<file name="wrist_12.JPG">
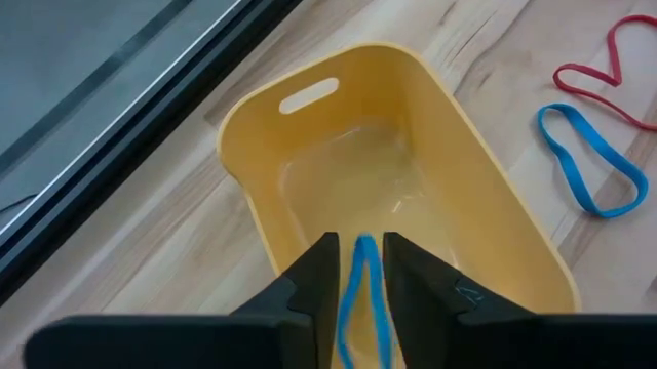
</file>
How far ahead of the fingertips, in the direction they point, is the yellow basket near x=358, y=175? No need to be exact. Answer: 91 millimeters.
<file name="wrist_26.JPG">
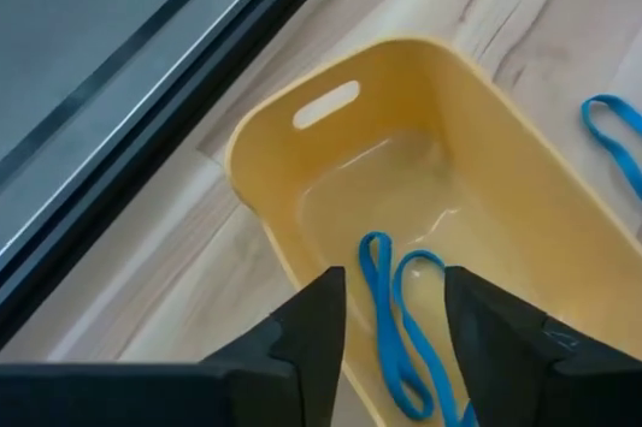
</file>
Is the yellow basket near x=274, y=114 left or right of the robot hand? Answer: Left.
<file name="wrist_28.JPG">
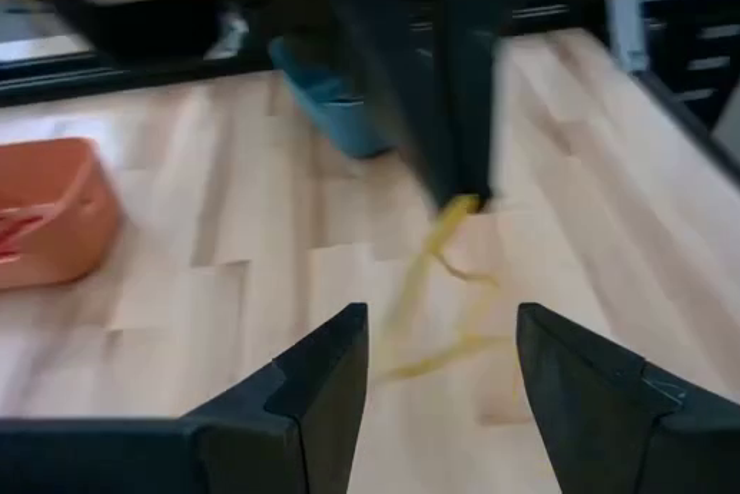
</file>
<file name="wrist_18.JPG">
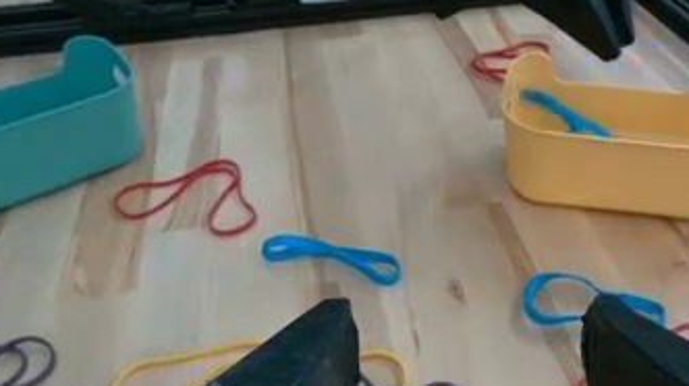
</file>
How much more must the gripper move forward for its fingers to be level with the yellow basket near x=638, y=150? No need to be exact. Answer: 265 millimeters.
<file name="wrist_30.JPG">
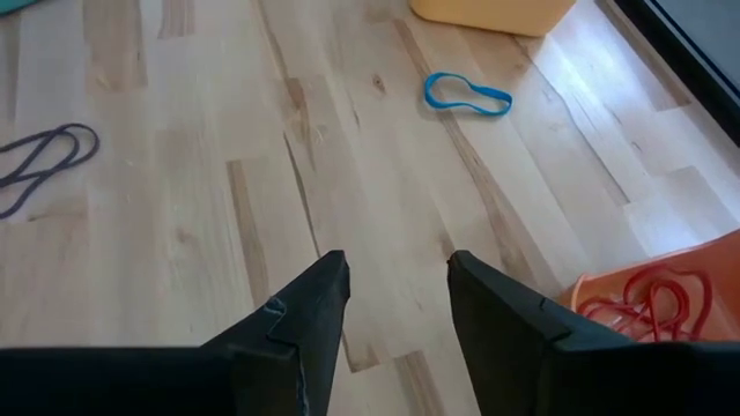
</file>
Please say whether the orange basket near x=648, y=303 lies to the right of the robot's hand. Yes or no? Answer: Yes.
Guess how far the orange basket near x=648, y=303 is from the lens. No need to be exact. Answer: 227 millimeters.
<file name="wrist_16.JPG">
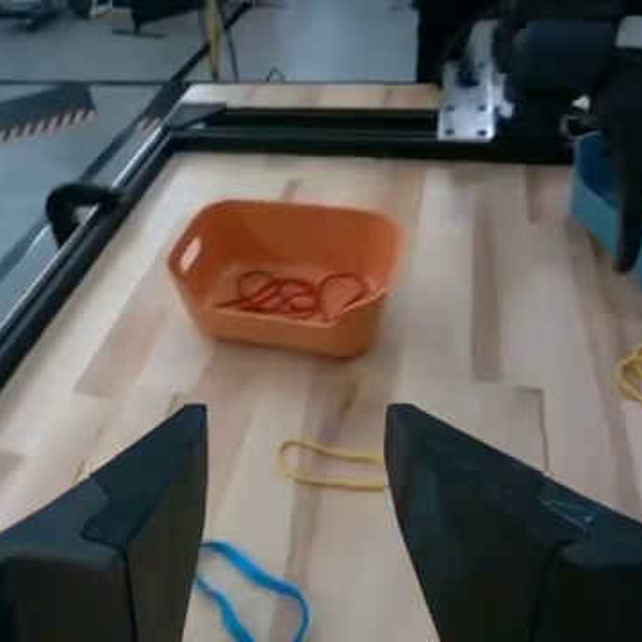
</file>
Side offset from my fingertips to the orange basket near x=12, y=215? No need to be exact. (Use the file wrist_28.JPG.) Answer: 326 millimeters to the left.
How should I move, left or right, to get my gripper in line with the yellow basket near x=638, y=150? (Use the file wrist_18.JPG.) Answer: Right.
